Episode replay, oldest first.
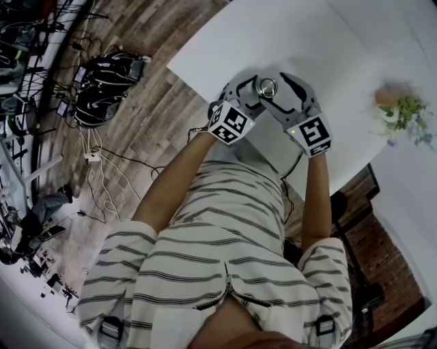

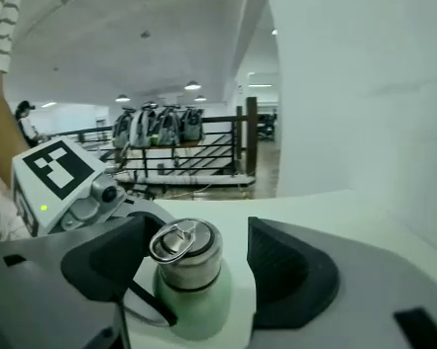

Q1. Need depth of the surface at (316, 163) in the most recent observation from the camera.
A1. 0.61 m

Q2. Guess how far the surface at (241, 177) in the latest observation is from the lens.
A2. 2.35 m

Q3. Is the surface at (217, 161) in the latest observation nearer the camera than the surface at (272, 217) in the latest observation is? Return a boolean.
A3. False

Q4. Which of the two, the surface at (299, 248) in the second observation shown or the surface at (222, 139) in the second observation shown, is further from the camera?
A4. The surface at (222, 139) in the second observation shown

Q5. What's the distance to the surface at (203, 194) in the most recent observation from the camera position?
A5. 2.08 m

